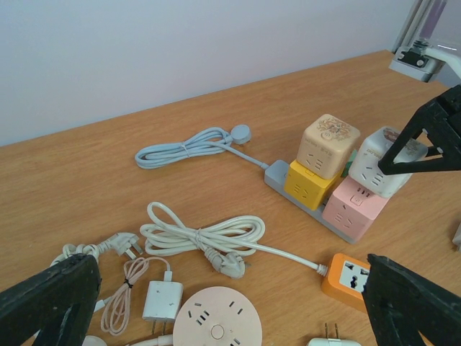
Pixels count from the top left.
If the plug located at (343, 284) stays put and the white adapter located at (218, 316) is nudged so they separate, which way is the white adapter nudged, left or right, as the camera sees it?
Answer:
left
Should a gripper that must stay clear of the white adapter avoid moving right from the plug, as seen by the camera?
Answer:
no
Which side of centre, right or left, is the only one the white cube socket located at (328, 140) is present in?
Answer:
right
